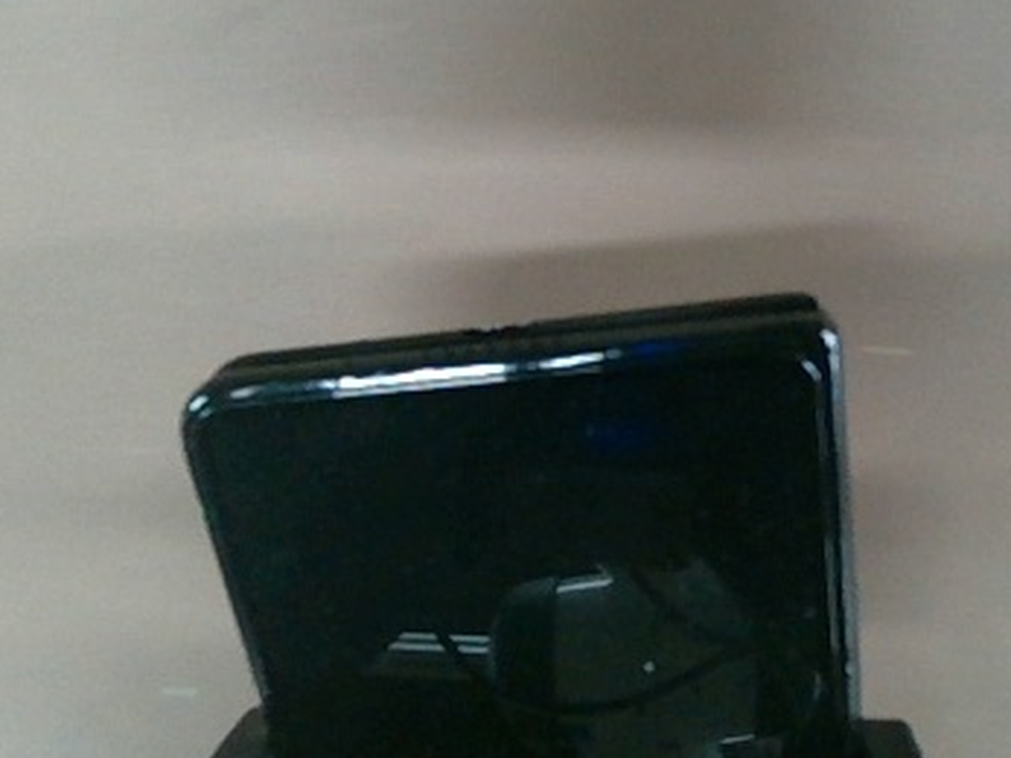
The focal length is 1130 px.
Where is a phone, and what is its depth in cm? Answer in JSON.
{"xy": [400, 491], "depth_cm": 12.5}
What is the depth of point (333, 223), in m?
0.184
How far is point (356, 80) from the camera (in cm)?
17.5
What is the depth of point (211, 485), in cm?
12.6
